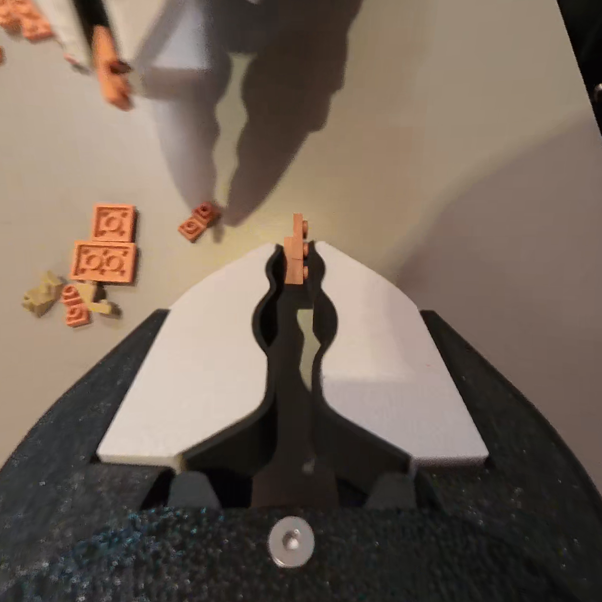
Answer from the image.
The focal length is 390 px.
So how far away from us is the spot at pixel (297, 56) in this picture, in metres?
0.170 m
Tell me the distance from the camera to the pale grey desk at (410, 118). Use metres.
0.165 m
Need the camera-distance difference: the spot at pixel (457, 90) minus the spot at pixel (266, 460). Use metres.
0.088 m
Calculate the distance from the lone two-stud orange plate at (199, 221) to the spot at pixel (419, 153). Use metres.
0.098 m
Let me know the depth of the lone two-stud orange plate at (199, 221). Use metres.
0.157 m
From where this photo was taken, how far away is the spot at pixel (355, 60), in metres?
0.169 m
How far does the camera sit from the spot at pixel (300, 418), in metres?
0.147 m
